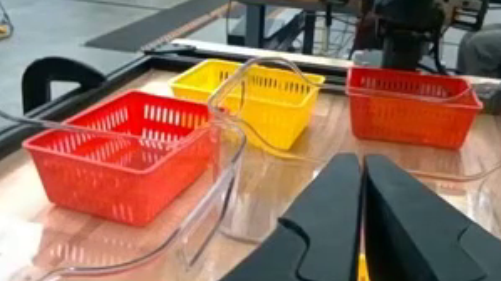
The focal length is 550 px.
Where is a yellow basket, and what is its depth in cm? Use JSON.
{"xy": [272, 116], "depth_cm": 59.6}
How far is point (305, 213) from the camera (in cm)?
7.7
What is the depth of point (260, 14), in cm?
196.4
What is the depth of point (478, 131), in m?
0.697
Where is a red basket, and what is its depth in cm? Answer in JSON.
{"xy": [399, 117], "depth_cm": 63.7}
